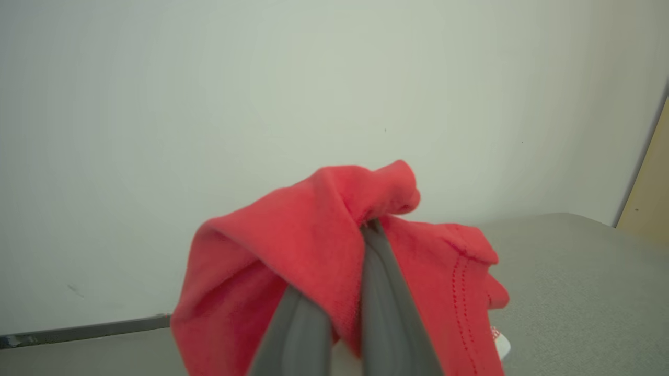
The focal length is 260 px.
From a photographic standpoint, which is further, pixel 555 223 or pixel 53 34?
pixel 555 223

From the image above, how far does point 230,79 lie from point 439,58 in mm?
534

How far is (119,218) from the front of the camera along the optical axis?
2.217 ft

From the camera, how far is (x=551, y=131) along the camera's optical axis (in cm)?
83.0

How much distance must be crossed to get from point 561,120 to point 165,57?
1.139 meters

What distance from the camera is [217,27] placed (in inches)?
22.26

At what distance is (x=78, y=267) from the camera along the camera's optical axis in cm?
69.8

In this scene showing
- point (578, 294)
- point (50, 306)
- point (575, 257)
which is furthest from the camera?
point (50, 306)

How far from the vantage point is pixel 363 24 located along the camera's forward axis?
61.4cm

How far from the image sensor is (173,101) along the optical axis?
603 mm

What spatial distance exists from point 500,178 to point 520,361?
0.651 meters

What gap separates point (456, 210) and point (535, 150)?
0.326 meters

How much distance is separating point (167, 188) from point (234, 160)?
188 millimetres

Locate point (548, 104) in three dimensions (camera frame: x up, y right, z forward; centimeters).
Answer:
(32.2, 66.6, 79.2)

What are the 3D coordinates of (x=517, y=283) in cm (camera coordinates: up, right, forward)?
(-15.4, 37.0, 51.8)

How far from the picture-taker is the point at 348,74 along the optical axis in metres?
0.652

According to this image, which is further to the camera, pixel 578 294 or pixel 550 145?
pixel 550 145

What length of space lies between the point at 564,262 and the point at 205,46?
3.110 feet

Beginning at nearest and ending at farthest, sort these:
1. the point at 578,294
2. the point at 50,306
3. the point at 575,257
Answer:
the point at 578,294 → the point at 575,257 → the point at 50,306

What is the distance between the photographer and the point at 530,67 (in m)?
0.737

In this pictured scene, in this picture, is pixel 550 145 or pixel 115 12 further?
pixel 550 145

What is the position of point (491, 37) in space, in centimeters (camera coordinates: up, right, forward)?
(45.7, 42.2, 68.5)

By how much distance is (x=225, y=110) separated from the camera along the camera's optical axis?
632mm
